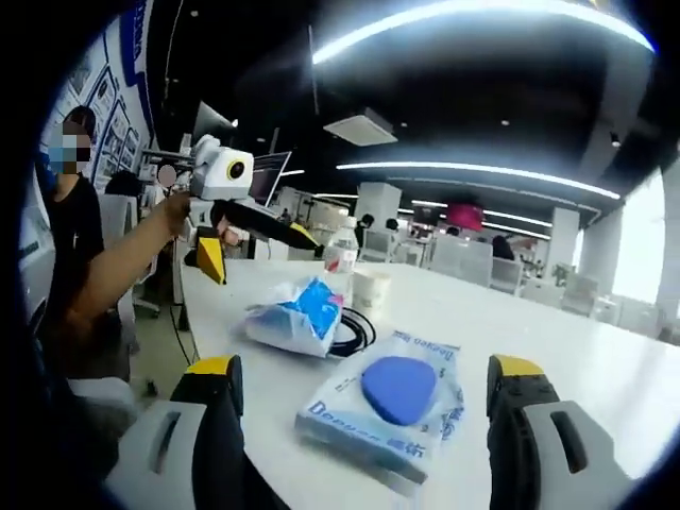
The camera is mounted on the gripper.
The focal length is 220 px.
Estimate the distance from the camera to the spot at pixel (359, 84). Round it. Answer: Approx. 228 cm.
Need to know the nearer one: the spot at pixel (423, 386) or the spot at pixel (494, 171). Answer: The spot at pixel (423, 386).
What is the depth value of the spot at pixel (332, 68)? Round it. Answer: Approx. 199 cm.
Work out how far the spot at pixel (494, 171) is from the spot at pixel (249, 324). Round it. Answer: Approx. 455 cm.
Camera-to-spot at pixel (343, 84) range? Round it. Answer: Approx. 232 cm.
